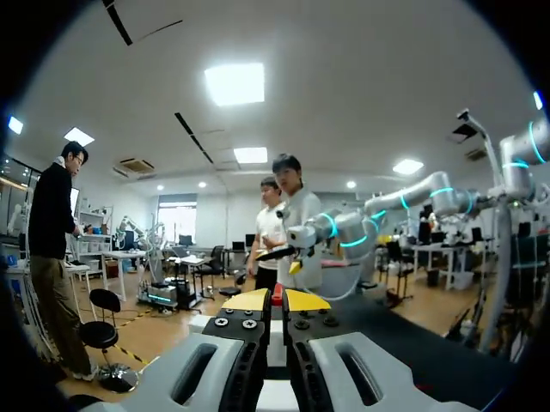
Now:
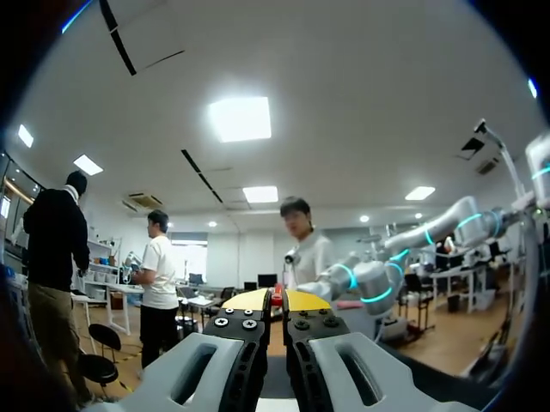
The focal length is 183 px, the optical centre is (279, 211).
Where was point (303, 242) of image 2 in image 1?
[293, 197]
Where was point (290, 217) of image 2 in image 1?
[281, 173]
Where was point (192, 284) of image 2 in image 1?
[182, 246]
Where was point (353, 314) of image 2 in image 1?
[336, 272]
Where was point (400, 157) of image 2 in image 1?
[390, 130]
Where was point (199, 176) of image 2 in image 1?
[191, 138]
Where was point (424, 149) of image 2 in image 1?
[415, 126]
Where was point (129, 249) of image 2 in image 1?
[122, 214]
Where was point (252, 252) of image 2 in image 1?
[240, 212]
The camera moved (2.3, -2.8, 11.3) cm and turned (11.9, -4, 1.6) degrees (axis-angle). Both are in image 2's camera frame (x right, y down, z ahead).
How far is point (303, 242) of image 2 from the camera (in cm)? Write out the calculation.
In image 1: (293, 197)
Lens distortion: small
Corrected for the turn = (293, 197) rotated by (-11.9, 4, -1.6) degrees = (306, 235)
Shift in y = 235 − 242 = -7 px, too small to triangulate
Depth by eye ≈ 104.8 cm
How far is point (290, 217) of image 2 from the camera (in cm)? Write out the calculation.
In image 1: (281, 173)
Lens distortion: small
Corrected for the turn = (281, 173) rotated by (-11.9, 4, -1.6) degrees = (293, 211)
Shift in y = 211 − 217 = -6 px, too small to triangulate
Depth by eye ≈ 105.6 cm
